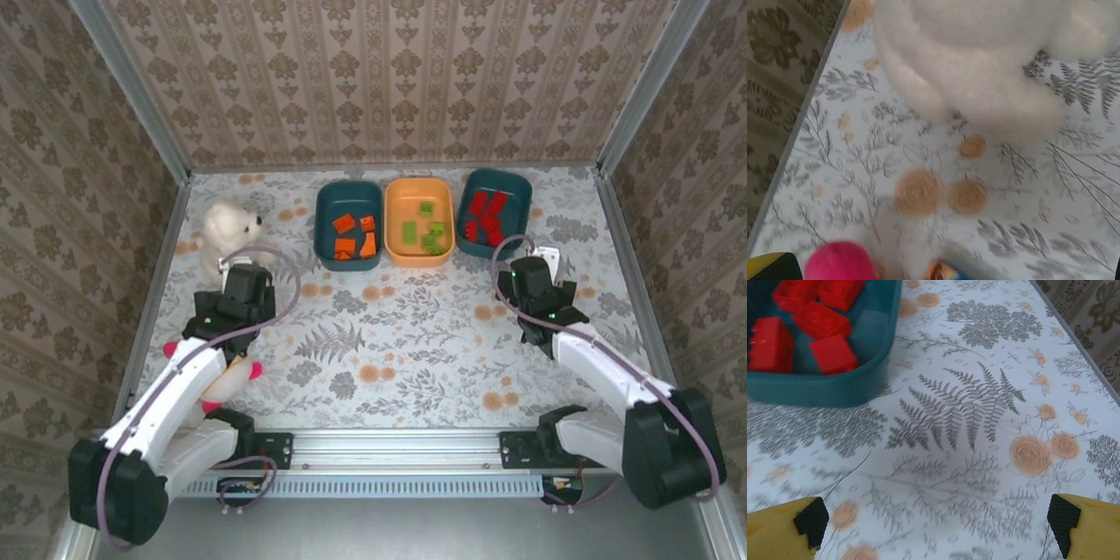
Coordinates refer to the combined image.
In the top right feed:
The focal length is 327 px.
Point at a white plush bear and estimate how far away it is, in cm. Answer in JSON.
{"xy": [974, 22], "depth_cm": 12.7}
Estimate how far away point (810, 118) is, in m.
0.321
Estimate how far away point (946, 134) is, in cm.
26.5
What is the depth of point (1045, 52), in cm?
24.5
